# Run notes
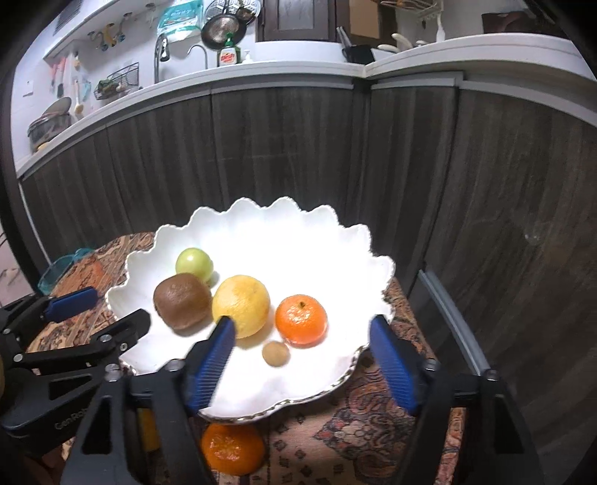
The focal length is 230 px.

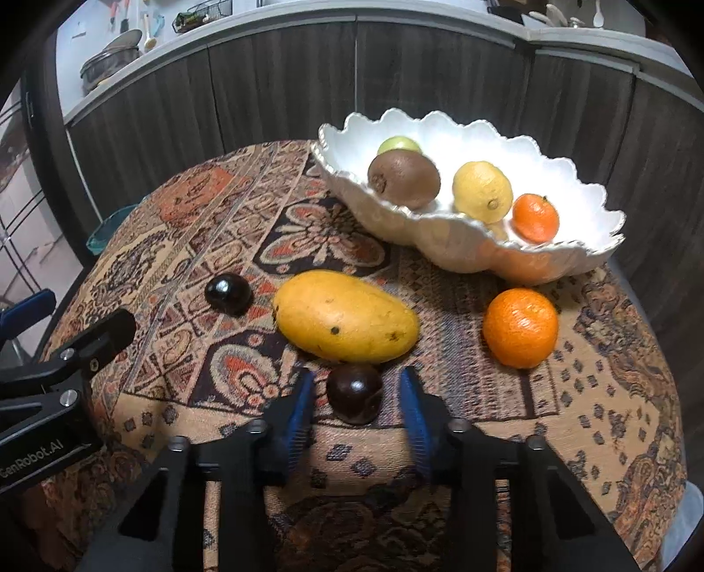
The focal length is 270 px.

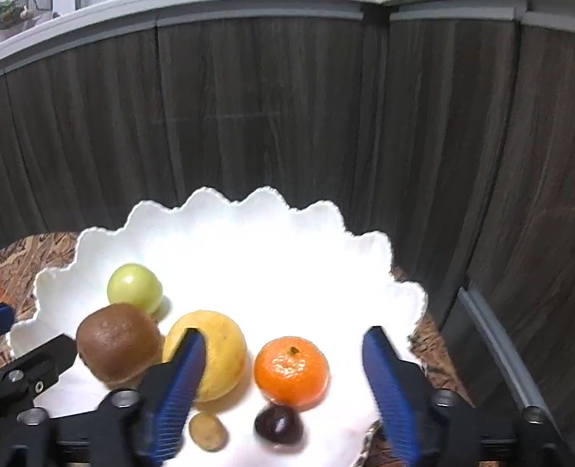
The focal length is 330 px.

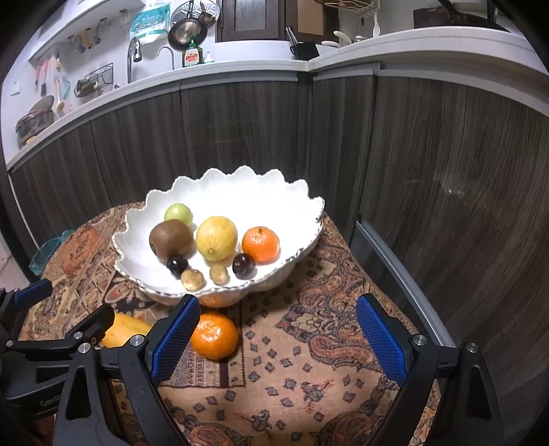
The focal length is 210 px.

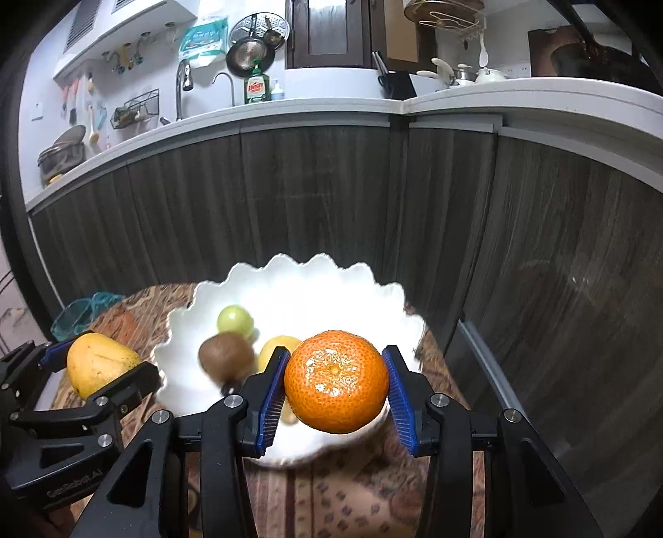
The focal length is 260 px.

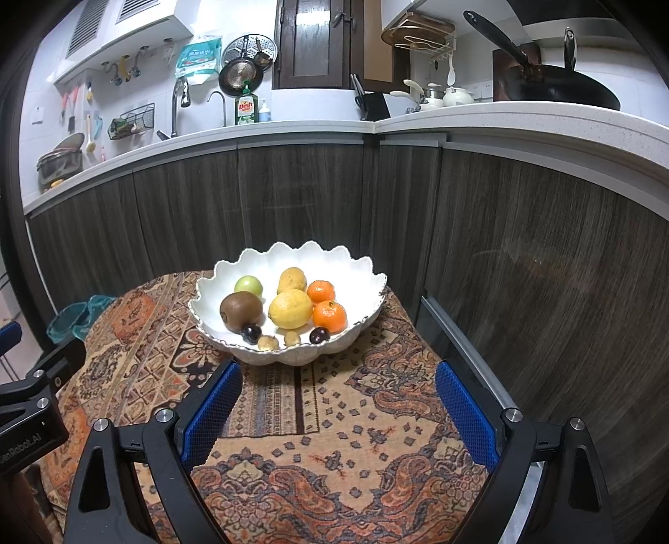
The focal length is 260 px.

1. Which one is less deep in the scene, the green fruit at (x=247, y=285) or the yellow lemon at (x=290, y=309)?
The yellow lemon
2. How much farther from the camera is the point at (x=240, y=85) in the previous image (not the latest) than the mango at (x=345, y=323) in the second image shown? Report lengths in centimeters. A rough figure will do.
69 cm
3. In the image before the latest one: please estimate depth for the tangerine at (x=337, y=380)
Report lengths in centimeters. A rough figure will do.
About 9 cm
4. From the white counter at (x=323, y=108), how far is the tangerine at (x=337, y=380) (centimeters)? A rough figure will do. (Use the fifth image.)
About 64 cm
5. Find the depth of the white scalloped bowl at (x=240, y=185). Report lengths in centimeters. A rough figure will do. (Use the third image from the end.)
About 37 cm
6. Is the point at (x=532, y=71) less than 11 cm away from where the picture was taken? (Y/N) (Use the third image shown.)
N
